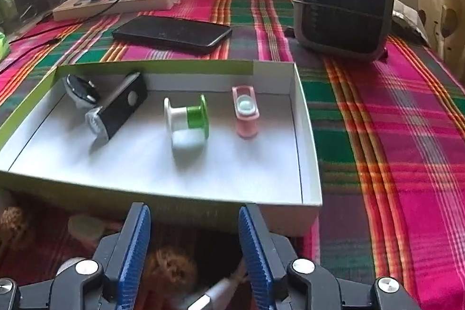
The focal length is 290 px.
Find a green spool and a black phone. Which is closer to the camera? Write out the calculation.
Green spool: pixel (192, 119), depth ≈ 21.3 cm
Black phone: pixel (171, 31), depth ≈ 36.7 cm
Comparison: 21.3 < 36.7
Closer to the camera: green spool
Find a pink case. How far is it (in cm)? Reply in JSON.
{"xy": [245, 109], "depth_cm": 21.6}
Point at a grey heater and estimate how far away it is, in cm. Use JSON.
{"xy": [342, 3], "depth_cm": 26.0}
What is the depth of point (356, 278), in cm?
13.5
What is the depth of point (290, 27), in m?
0.39
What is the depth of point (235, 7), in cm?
46.1
